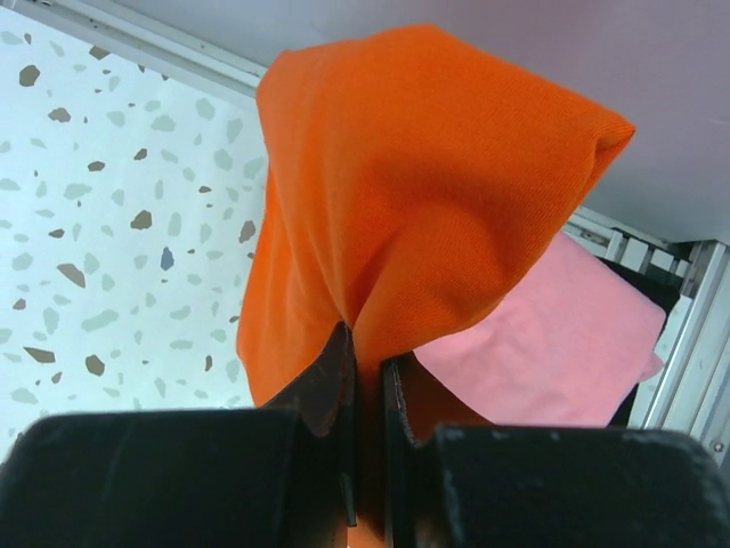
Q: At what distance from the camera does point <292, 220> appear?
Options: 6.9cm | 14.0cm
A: 14.0cm
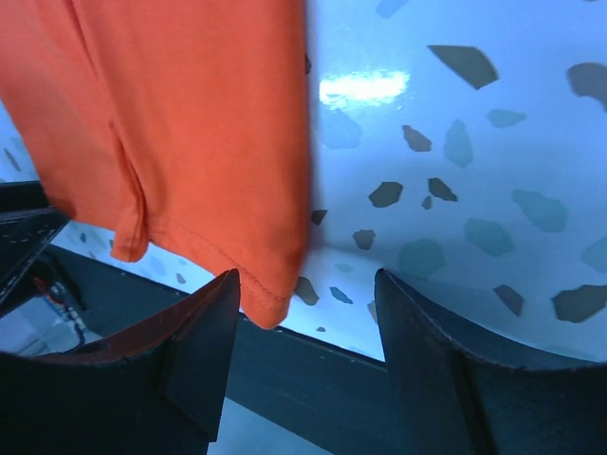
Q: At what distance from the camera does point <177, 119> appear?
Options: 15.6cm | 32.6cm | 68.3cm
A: 15.6cm
